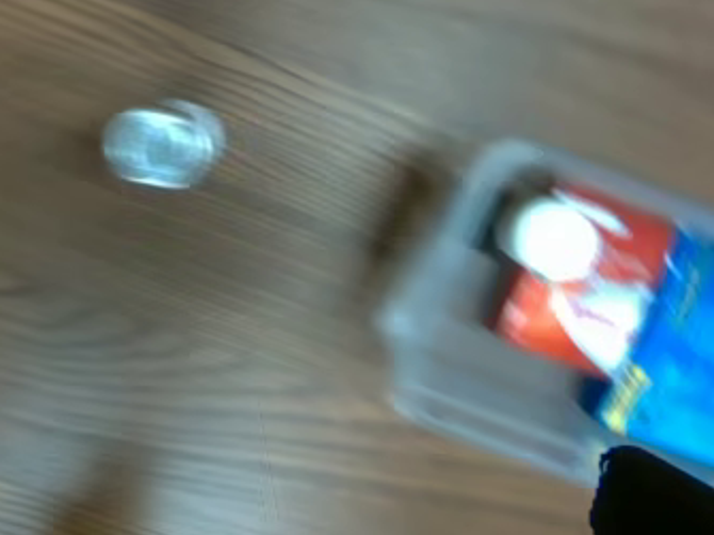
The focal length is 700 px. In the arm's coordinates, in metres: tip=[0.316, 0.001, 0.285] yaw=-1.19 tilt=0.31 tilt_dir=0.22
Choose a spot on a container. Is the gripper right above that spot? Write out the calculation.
Container: pixel (478, 391)
Spot straight below the gripper: (232, 208)
Error right in the picture ~ 0.145 m
Error up in the picture ~ -0.109 m
Picture right, in the arm's axes = (cos(yaw), sin(yaw)) = (cos(-1.19), sin(-1.19)) = (0.372, -0.928)
Picture up, in the arm's axes = (-sin(yaw), cos(yaw)) = (0.928, 0.372)
Move = error right * picture right + error up * picture up = 0.145 * (0.372, -0.928) + (-0.109) * (0.928, 0.372) = (-0.047, -0.175) m
New position = tip + move = (0.316, 0.001) + (-0.047, -0.175) = (0.269, -0.174) m
Length of the move = sqrt((-0.047)**2 + (-0.175)**2) = 0.181 m
Lined up (within 0.02 m)? 0.181 >= 0.02, so no
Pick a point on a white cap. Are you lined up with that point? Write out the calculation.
White cap: pixel (548, 237)
Spot straight below the gripper: (232, 208)
Error right in the picture ~ 0.125 m
Error up in the picture ~ 0.003 m
Picture right, in the arm's axes = (cos(yaw), sin(yaw)) = (cos(-1.19), sin(-1.19)) = (0.372, -0.928)
Picture up, in the arm's axes = (-sin(yaw), cos(yaw)) = (0.928, 0.372)
Move = error right * picture right + error up * picture up = 0.125 * (0.372, -0.928) + 0.003 * (0.928, 0.372) = (0.049, -0.115) m
New position = tip + move = (0.316, 0.001) + (0.049, -0.115) = (0.365, -0.114) m
Length of the move = sqrt(0.049**2 + (-0.115)**2) = 0.125 m
Lined up (within 0.02 m)? 0.125 >= 0.02, so no
